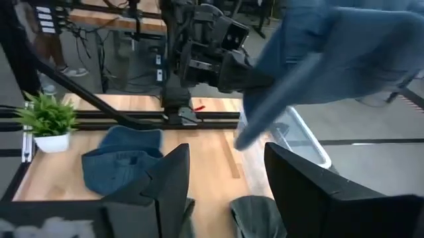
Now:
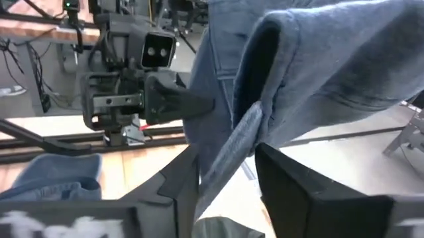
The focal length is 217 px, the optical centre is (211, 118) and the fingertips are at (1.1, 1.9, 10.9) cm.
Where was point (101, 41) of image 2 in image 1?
[185, 26]
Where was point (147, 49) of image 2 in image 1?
[227, 35]
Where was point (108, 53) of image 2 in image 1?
[191, 35]
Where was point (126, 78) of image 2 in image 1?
[206, 54]
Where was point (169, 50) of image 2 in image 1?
[241, 39]
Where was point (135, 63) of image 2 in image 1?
[216, 44]
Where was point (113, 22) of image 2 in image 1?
[197, 12]
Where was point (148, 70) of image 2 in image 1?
[224, 50]
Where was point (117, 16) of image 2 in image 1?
[199, 7]
